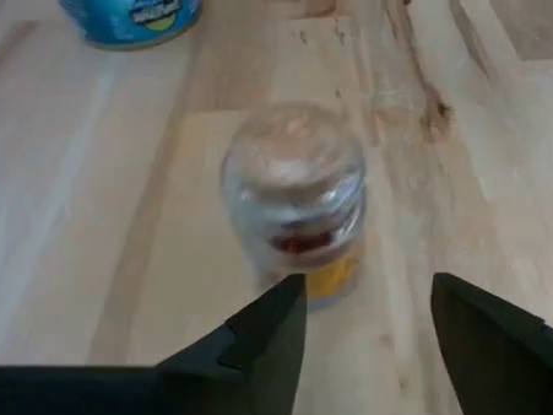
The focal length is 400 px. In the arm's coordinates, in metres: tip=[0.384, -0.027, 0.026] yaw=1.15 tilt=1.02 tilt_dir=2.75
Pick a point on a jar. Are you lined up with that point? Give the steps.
Jar: at (297, 198)
Spot straight below the gripper: (359, 332)
Offset right in the picture ≈ -0.014 m
Offset up in the picture ≈ 0.009 m
Picture right, in the arm's axes = (cos(yaw), sin(yaw)) = (cos(1.15), sin(1.15)) = (0.408, 0.913)
Picture up, in the arm's axes = (-sin(yaw), cos(yaw)) = (-0.913, 0.408)
Move = offset right × picture right + offset up × picture up = -0.014 × (0.408, 0.913) + 0.009 × (-0.913, 0.408) = (-0.014, -0.009) m
New position = tip + move = (0.384, -0.027) + (-0.014, -0.009) = (0.370, -0.036) m
Distance to move = √((-0.014)² + (-0.009)²) = 0.017 m
Lined up (within 0.02 m)? 0.017 < 0.02, so yes
